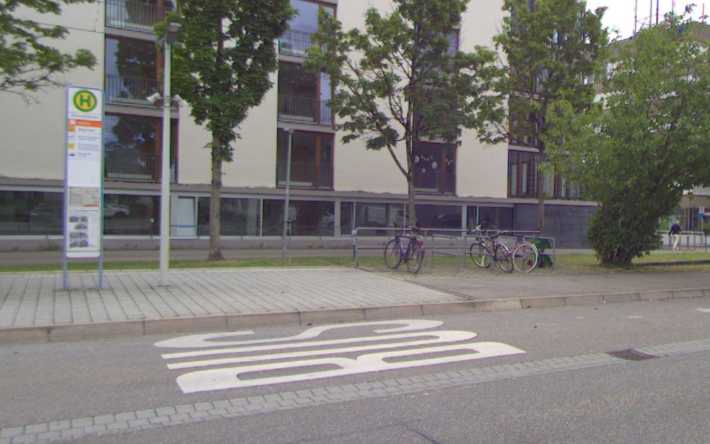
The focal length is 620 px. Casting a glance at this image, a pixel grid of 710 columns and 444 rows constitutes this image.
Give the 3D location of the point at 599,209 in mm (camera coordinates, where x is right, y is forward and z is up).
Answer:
(6728, 16501, 339)

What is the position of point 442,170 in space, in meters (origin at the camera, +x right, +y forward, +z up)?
(4.63, 32.34, 2.58)

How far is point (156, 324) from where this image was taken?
7940mm

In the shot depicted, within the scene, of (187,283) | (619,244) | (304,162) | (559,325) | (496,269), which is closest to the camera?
(559,325)

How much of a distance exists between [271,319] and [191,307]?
41.6 inches

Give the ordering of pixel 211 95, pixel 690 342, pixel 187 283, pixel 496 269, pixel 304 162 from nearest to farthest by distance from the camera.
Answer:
pixel 690 342
pixel 187 283
pixel 496 269
pixel 211 95
pixel 304 162

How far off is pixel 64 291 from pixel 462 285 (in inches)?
254

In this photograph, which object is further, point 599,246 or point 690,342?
point 599,246

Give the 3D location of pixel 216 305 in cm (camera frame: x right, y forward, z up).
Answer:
(-186, 875, -109)

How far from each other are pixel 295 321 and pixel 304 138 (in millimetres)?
21920

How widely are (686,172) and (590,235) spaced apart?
11.8 ft

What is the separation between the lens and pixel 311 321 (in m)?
8.60

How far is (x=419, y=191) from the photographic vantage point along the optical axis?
27.8 meters

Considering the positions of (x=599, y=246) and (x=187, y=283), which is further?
(x=599, y=246)

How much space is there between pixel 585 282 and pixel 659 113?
501cm

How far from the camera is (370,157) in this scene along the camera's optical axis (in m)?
28.2

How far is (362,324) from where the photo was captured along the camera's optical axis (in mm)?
8507

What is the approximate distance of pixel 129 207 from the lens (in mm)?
58399

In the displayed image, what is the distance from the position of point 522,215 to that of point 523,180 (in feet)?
8.11

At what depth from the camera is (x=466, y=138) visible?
30.5 m

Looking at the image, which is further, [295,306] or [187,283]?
[187,283]

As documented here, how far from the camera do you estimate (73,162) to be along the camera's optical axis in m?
10.2

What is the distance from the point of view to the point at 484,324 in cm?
865
